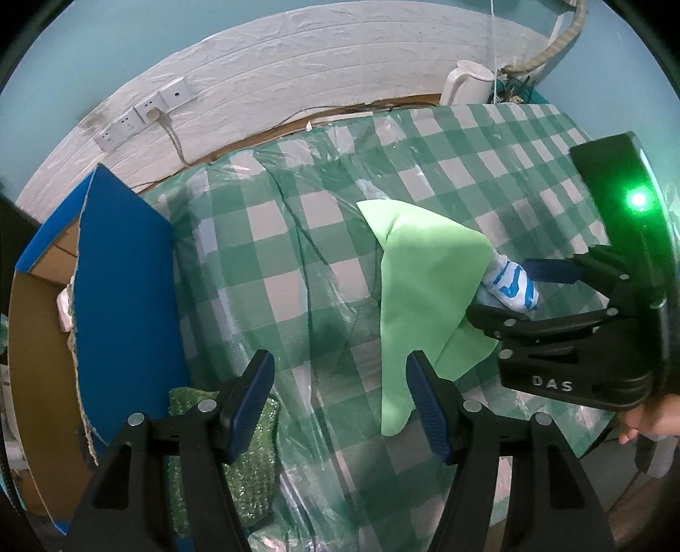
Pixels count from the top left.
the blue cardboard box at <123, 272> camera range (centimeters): 13.5
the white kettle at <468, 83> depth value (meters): 0.496
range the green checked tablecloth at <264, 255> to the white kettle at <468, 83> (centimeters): 75.0
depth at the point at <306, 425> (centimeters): 15.7
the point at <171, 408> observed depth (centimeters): 13.3
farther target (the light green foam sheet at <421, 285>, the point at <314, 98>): point at <314, 98>
